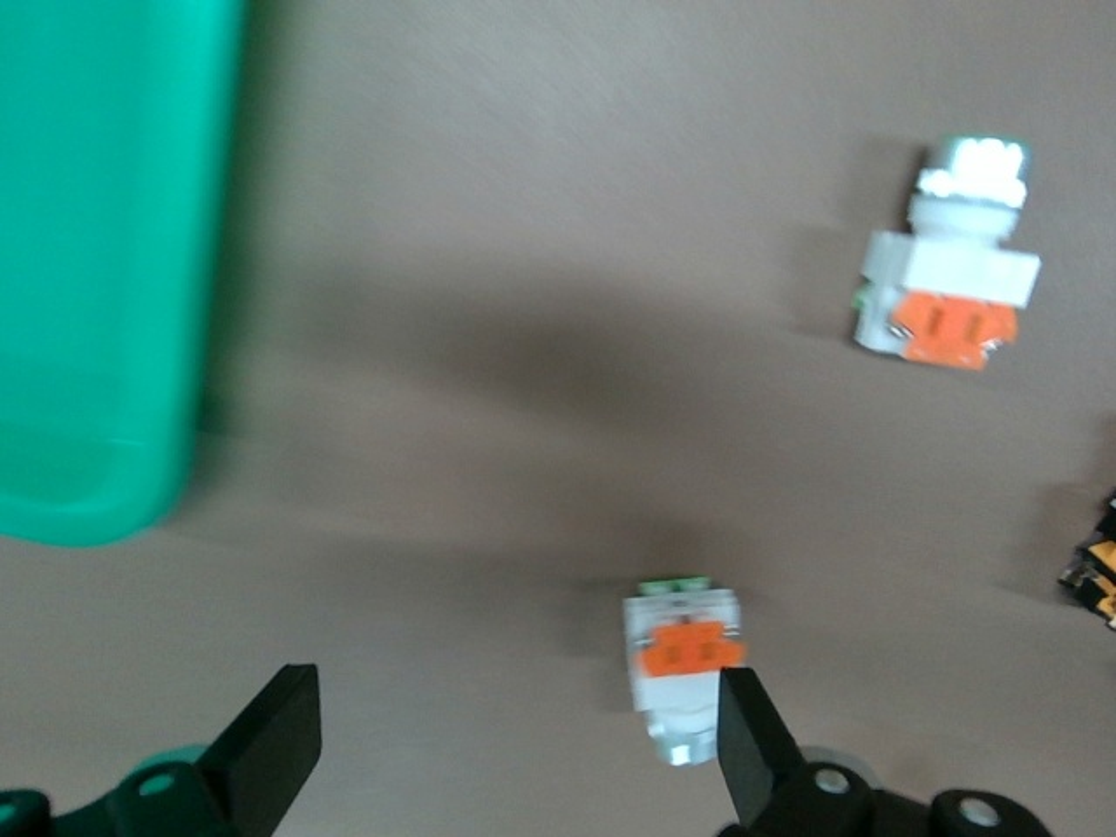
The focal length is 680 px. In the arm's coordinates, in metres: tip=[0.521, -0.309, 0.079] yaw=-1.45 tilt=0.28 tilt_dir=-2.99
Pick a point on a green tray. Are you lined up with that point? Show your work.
Green tray: at (114, 86)
Spot straight below the gripper: (531, 516)
Offset right in the picture ~ -0.115 m
Offset up in the picture ~ 0.142 m
Picture right, in the arm's axes = (cos(yaw), sin(yaw)) = (cos(-1.45), sin(-1.45)) = (0.121, -0.993)
Picture up, in the arm's axes = (-sin(yaw), cos(yaw)) = (0.993, 0.121)
Move = offset right * picture right + offset up * picture up = -0.115 * (0.121, -0.993) + 0.142 * (0.993, 0.121) = (0.127, 0.131) m
New position = tip + move = (0.521, -0.309) + (0.127, 0.131) = (0.648, -0.178) m
Distance to move = sqrt(0.127**2 + 0.131**2) = 0.182 m
Lined up (within 0.02 m)? 0.182 >= 0.02, so no
